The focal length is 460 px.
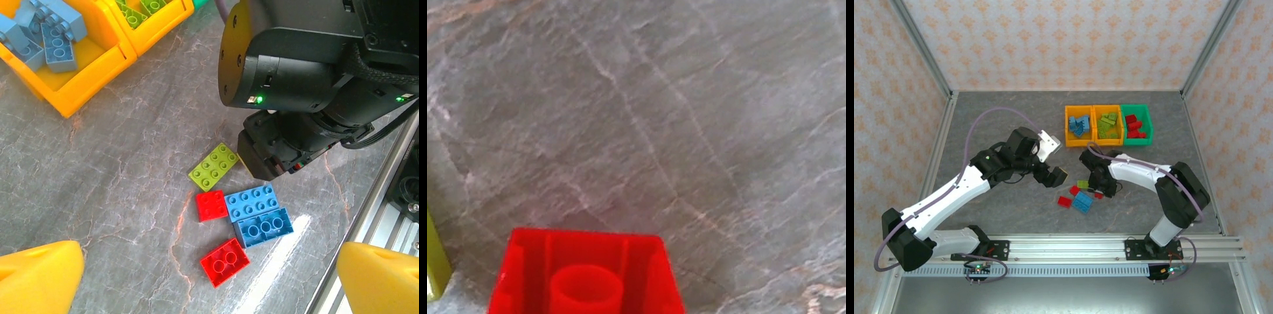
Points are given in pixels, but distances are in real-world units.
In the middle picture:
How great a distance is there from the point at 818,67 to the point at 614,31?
0.038m

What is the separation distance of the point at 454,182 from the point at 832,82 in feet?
0.246

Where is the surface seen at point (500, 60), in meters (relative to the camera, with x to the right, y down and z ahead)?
(-0.025, -0.018, 0.082)

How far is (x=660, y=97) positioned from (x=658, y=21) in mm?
13

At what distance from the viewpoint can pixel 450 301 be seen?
9.7cm

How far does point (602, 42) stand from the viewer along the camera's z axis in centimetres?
8.3

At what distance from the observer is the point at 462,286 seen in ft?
0.316

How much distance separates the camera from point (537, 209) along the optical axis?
9.2 cm

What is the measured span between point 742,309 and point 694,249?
0.020m

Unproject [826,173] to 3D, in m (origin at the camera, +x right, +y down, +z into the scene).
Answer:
(0.038, 0.004, 0.096)

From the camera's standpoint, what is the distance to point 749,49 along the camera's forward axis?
87 mm

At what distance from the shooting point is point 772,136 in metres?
0.092

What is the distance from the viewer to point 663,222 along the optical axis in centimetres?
9.6

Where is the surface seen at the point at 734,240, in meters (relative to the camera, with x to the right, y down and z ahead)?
(0.021, 0.018, 0.099)

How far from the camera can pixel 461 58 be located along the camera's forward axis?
8.1 centimetres

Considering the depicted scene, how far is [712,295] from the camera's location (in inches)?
4.07

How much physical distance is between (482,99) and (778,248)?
0.069 m
